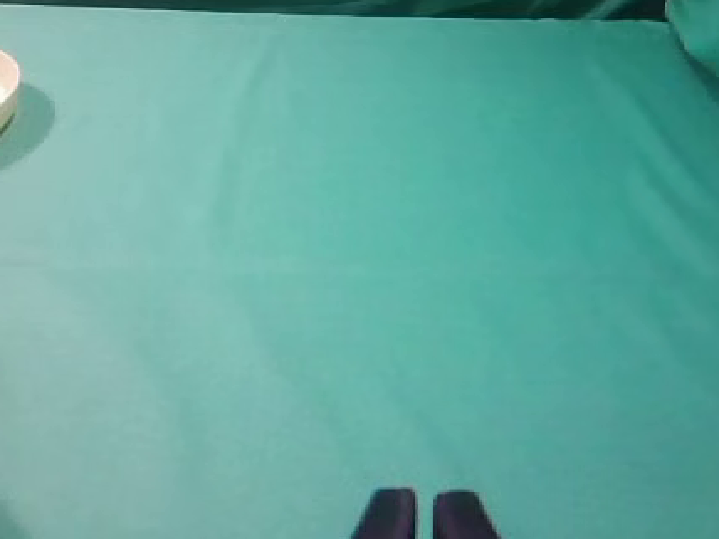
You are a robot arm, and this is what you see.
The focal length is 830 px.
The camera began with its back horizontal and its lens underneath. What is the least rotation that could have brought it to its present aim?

54°.

